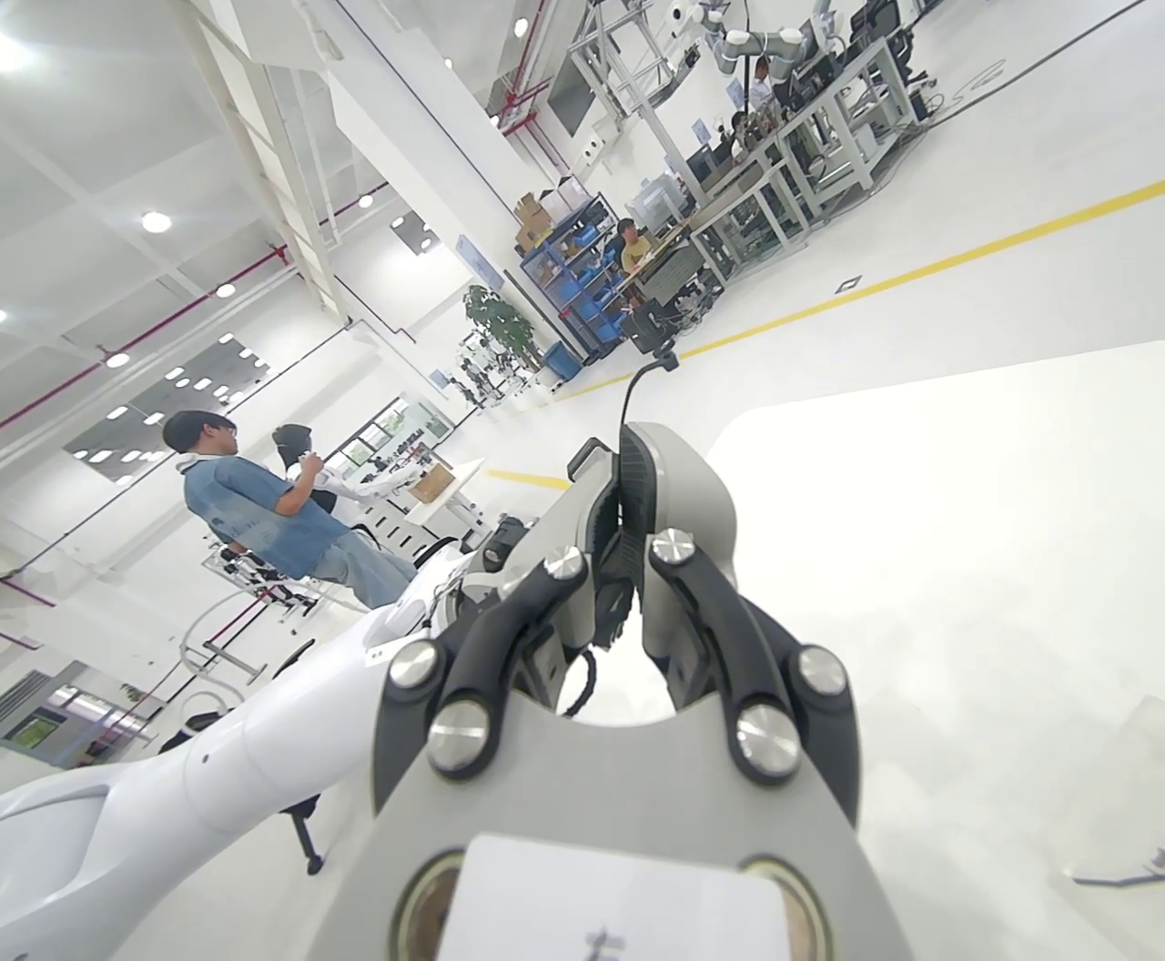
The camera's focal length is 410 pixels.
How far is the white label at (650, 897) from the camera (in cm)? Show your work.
True span ~ 3.6 cm
Endpoints: (454, 897), (781, 897)
Span in pixels = 781 - 454 = 327 px
Depth = focal length * true span / span in pixels = 410 * 3.6 / 327 = 4.5 cm
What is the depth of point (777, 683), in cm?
6.6
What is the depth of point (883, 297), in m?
2.025
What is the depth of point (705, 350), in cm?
317.9
